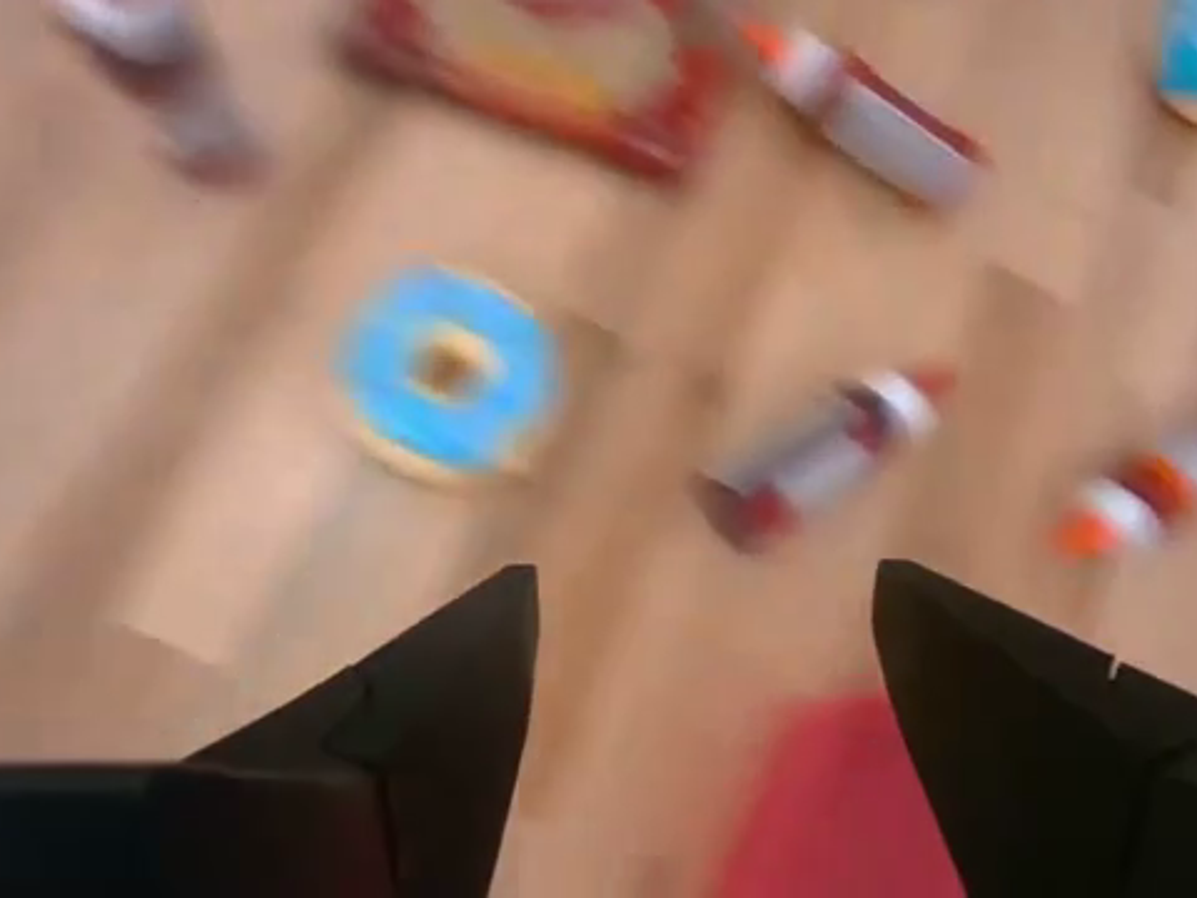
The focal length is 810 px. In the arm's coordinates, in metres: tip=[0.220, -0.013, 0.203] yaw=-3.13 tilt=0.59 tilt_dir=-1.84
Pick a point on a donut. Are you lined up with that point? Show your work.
Donut: pixel (452, 375)
Where the gripper would land: (572, 623)
Error right in the image ≈ -0.049 m
Error up in the image ≈ 0.090 m
Image right, in the arm's axes = (cos(yaw), sin(yaw)) = (cos(-3.13), sin(-3.13)) = (-1.000, -0.012)
Image up, in the arm's axes = (-sin(yaw), cos(yaw)) = (0.012, -1.000)
Move = error right × image right + error up × image up = -0.049 × (-1.000, -0.012) + 0.090 × (0.012, -1.000) = (0.050, -0.089) m
Goal = tip + move = (0.220, -0.013) + (0.050, -0.089) = (0.270, -0.102) m
Distance to move = √(0.050² + (-0.089)²) = 0.102 m
Lined up (within 0.02 m)? 0.102 ≥ 0.02, so no
